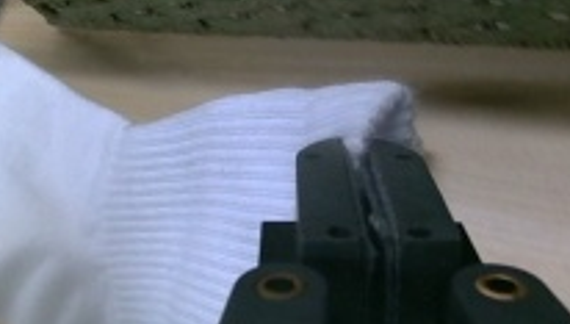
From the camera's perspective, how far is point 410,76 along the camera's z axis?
20.0 cm

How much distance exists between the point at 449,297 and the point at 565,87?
0.410 ft

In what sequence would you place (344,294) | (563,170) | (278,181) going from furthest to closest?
(563,170)
(278,181)
(344,294)

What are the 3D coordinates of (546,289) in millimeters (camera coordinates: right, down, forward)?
(30, 15, 69)

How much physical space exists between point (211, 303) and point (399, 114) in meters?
0.064

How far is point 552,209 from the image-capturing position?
16.0 centimetres

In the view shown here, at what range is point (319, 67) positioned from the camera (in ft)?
0.723

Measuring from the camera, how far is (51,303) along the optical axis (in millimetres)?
190

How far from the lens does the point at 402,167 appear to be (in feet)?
0.312

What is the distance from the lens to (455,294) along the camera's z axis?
69 mm

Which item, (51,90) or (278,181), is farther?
(51,90)

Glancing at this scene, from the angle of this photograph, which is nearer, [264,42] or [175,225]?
[175,225]

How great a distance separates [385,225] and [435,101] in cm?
11.7

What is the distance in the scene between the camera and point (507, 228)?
0.164 metres

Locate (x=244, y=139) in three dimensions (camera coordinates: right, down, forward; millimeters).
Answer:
(-10, -6, 154)

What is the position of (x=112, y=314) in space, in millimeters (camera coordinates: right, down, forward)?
(-52, 46, 183)

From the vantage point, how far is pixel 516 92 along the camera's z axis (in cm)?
17.9

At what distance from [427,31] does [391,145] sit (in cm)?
10.0

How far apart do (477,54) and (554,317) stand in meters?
0.140

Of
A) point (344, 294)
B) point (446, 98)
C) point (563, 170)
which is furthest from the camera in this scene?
point (446, 98)

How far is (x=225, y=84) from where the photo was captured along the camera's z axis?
0.241 m

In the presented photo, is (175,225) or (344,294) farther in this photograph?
(175,225)

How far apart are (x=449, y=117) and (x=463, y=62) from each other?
0.020m
